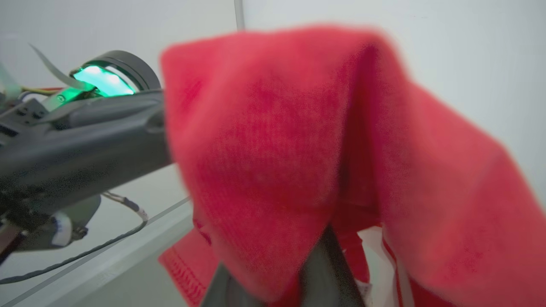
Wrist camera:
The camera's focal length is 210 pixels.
estimated depth of pixel (140, 277):
60.1 centimeters
